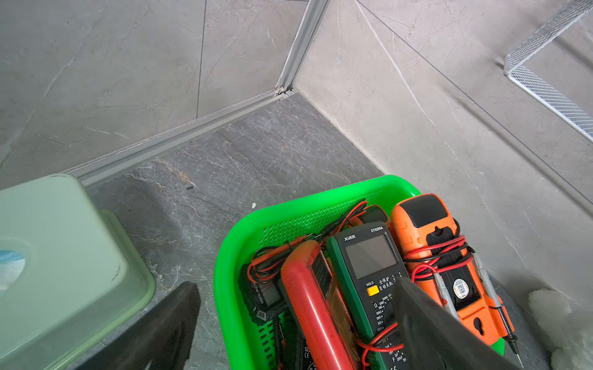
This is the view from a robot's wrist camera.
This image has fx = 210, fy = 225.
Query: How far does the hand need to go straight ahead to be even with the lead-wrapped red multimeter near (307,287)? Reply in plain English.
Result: The gripper's remaining advance to be level with the lead-wrapped red multimeter near (307,287) is 2.7 inches.
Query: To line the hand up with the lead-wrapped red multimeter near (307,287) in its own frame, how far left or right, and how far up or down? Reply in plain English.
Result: Aligning the claw with the lead-wrapped red multimeter near (307,287) in the gripper frame takes 0.4 inches to the right and 3.5 inches down.
